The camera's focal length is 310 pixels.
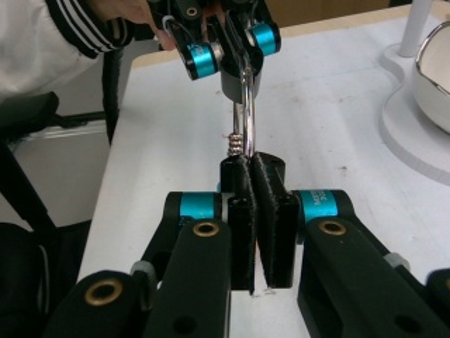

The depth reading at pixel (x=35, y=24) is 265 mm.
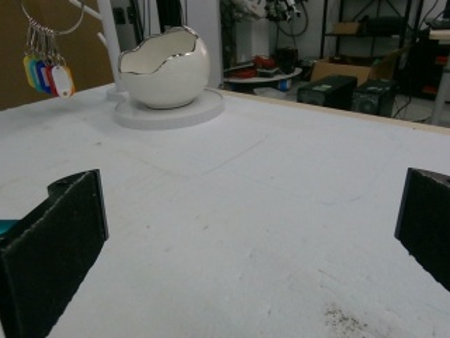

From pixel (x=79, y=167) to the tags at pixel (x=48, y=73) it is 223 mm.
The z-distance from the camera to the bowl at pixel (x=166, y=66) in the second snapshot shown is 390 mm.
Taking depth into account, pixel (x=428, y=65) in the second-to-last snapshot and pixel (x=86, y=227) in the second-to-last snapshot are 523 mm apart.
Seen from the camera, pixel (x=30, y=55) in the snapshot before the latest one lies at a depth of 282 mm.
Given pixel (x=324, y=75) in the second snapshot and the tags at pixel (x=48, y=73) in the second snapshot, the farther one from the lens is pixel (x=324, y=75) in the second snapshot.
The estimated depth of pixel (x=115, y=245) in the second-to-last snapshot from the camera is 282 mm.
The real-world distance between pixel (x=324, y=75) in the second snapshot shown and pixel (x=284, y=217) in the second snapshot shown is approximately 2449 mm.
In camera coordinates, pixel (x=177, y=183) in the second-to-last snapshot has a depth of 324 mm.
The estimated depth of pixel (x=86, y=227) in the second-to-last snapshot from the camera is 514 mm.
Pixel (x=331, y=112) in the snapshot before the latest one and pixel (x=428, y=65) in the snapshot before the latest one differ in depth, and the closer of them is pixel (x=428, y=65) in the snapshot before the latest one.
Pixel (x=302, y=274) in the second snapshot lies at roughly 183 mm from the camera.
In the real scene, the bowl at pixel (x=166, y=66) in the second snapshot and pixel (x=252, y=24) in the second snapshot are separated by 2732 mm, point to point.
